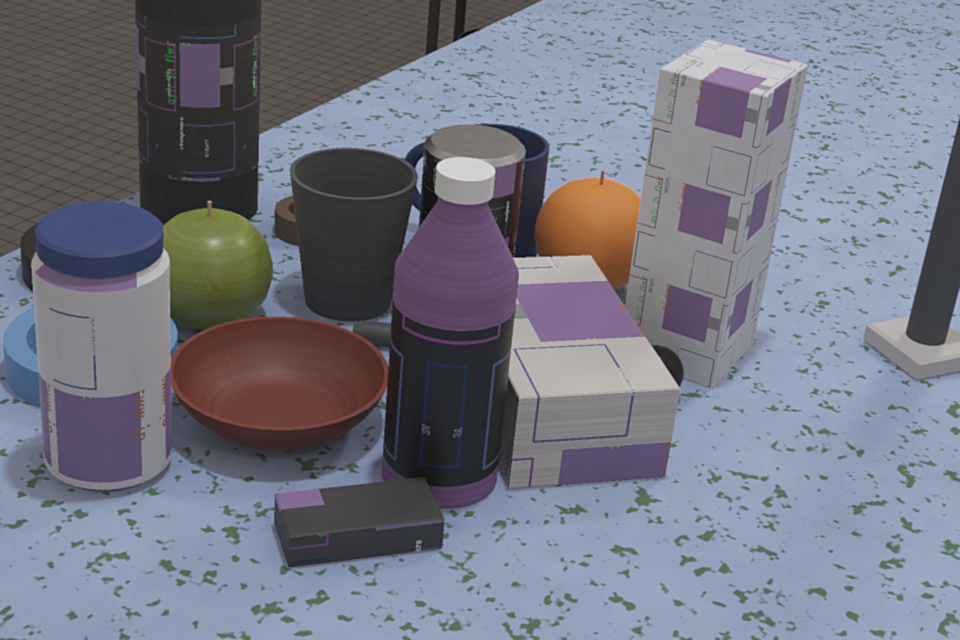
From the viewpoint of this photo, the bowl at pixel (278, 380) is 0.937 m away.
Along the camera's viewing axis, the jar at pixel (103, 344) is 0.780 m out.
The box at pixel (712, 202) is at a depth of 0.930 m.
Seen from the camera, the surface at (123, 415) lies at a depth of 0.804 m.
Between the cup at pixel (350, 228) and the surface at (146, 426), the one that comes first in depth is the surface at (146, 426).
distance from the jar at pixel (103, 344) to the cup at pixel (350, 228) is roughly 0.235 m
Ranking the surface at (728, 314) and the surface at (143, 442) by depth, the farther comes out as the surface at (728, 314).
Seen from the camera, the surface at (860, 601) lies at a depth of 0.803 m.
